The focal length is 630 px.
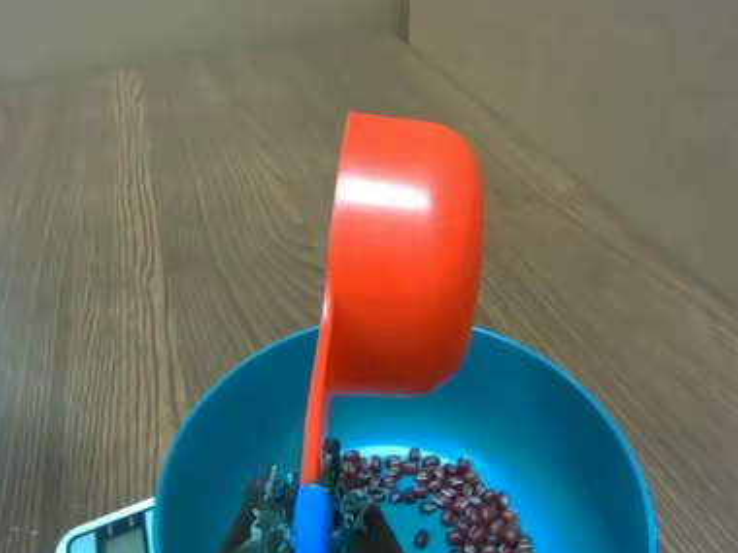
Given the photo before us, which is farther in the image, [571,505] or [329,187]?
[329,187]

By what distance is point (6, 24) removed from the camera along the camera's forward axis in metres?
0.78

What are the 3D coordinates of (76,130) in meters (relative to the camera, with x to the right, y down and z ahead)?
(-0.335, -0.167, 0.701)

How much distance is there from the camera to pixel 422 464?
0.29 metres

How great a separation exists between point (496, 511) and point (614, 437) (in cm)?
6.8

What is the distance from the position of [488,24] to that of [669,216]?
12.54 inches

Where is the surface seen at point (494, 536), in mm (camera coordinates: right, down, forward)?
(51, 107, 262)

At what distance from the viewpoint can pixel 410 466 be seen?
29.2 centimetres

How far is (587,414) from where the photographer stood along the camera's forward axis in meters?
0.24

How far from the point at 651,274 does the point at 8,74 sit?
2.700 feet

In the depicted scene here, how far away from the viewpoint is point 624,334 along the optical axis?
0.43 m

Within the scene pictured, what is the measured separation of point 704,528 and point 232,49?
82.8 cm

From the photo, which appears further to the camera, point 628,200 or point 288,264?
point 628,200

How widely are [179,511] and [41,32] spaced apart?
799mm

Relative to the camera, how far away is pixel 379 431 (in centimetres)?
30.1

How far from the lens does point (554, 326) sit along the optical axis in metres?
0.43

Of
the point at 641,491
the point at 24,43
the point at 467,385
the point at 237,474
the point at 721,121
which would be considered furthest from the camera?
the point at 24,43

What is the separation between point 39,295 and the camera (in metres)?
0.46

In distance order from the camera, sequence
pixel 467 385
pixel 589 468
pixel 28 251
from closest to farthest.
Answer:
1. pixel 589 468
2. pixel 467 385
3. pixel 28 251

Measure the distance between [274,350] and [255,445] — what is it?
4.3 centimetres

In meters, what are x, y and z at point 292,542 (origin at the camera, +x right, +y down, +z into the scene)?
(-0.009, 0.030, 0.071)

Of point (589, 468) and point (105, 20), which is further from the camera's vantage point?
point (105, 20)

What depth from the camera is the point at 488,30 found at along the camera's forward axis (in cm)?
69.7
